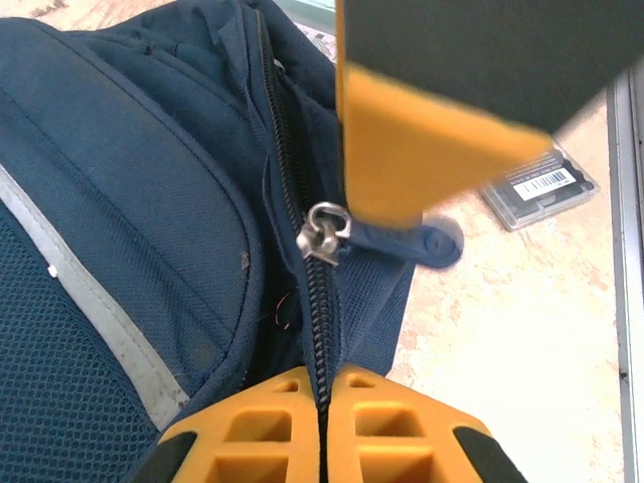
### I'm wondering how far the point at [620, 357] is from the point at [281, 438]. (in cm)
17.6 cm

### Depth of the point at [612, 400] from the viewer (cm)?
16.7 cm

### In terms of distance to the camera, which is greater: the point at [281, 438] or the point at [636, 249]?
the point at [636, 249]

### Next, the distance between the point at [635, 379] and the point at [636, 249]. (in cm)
7.1 cm

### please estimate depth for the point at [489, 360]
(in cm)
17.7 cm

